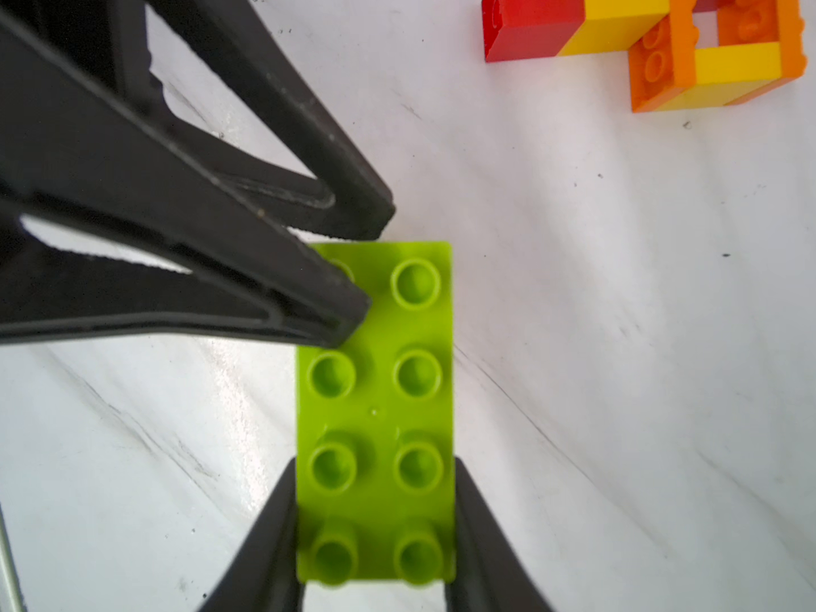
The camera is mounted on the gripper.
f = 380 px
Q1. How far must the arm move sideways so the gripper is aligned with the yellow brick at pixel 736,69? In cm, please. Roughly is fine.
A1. 16 cm to the right

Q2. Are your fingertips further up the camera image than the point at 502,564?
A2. yes

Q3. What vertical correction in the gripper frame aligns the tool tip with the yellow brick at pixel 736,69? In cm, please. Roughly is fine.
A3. 9 cm up

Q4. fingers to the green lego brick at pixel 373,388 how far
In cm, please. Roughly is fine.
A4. about 3 cm

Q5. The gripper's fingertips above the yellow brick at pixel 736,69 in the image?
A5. no

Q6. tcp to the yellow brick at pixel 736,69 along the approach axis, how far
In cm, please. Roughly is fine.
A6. about 13 cm

